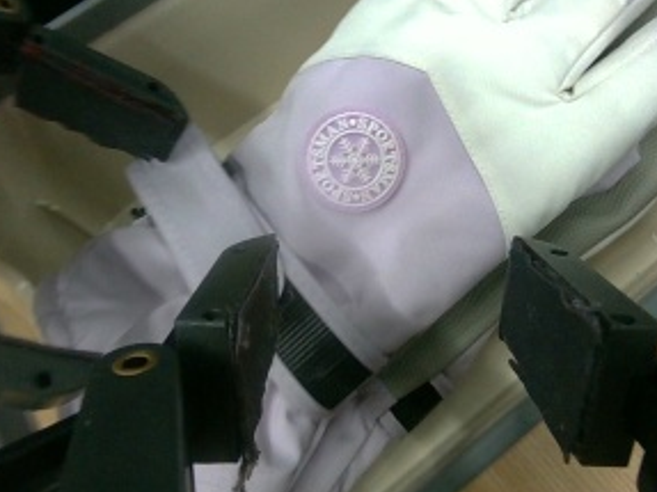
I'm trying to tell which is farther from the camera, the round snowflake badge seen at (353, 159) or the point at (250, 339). The farther one is the round snowflake badge seen at (353, 159).
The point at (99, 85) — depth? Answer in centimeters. I'd say 12.5 cm.
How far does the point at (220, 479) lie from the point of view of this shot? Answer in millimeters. Somewhere near 121 mm.
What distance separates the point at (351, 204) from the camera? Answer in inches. The point at (351, 204) sits about 5.7 in away.
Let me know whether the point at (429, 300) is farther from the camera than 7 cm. Yes.
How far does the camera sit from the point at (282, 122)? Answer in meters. About 0.151 m from the camera.
